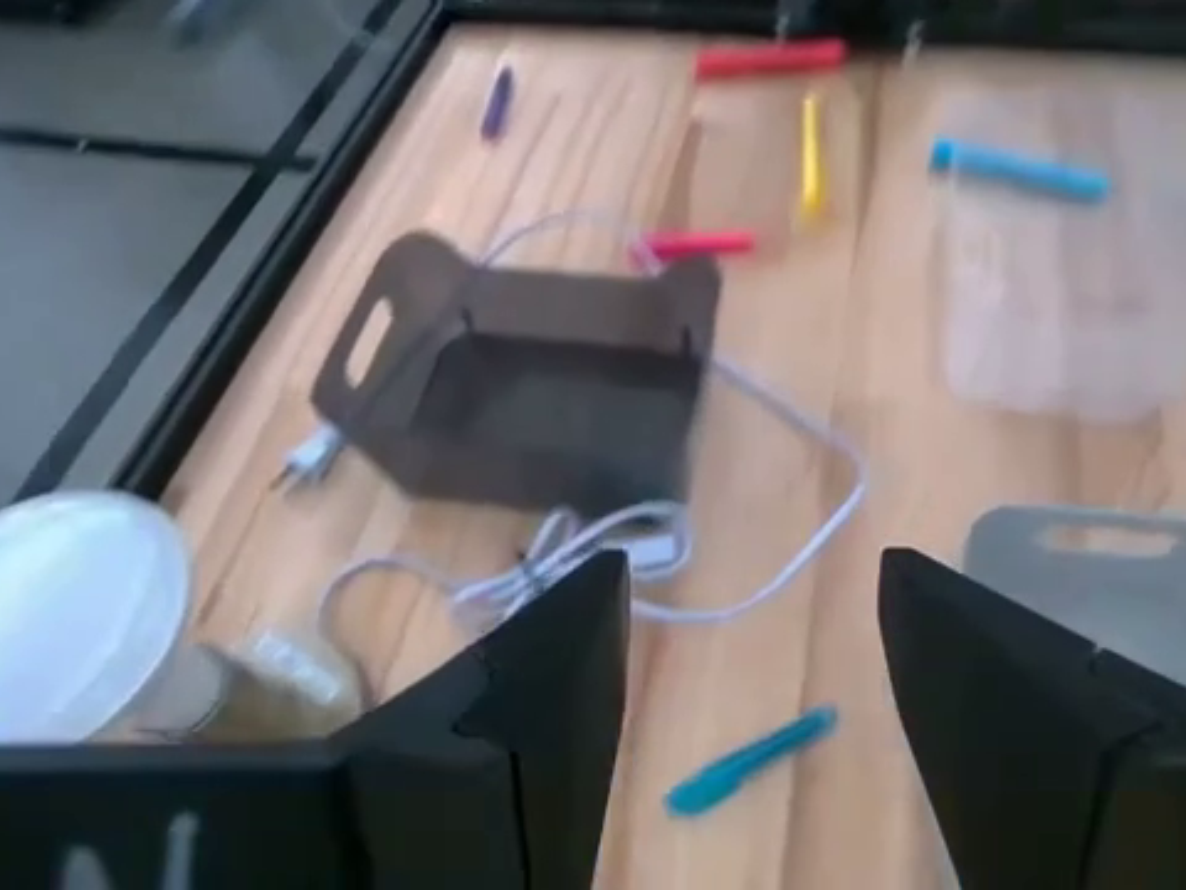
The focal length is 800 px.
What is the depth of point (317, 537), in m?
0.450
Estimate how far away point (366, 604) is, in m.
0.426
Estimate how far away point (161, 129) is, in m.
2.105
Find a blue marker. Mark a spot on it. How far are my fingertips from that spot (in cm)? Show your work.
Where the fingertips would meet: pixel (762, 591), depth ~ 11.0 cm
Blue marker: pixel (752, 760), depth ~ 36.8 cm
Forward = object depth - fingertip depth = 36.8 - 11.0 = 25.8 cm
Right of the fingertips ~ 1.9 cm
Down from the fingertips ~ 12.3 cm
Total distance = sqrt(forward**2 + right**2 + down**2) = sqrt(25.8**2 + 1.9**2 + 12.3**2) = 28.6 cm
